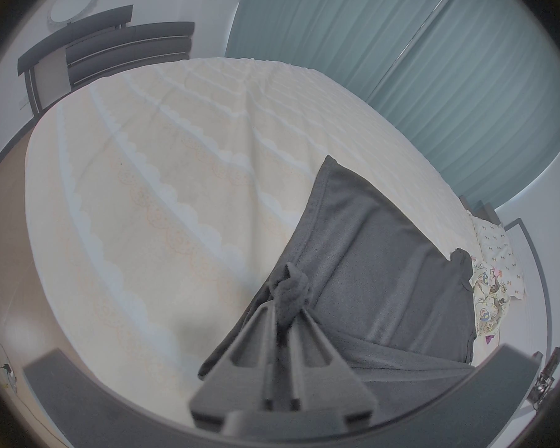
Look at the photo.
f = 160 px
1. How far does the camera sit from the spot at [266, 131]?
21.9 cm
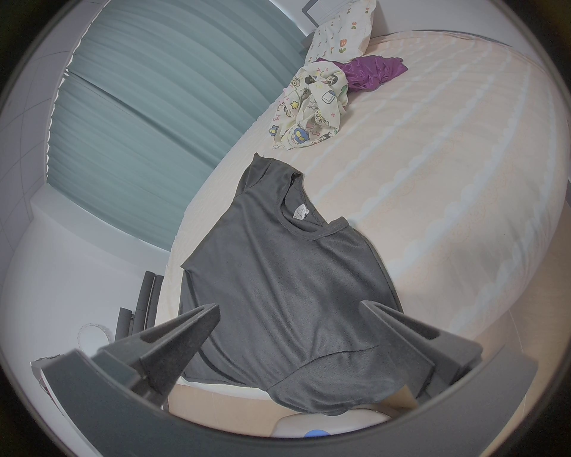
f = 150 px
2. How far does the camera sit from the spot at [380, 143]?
19.5 cm
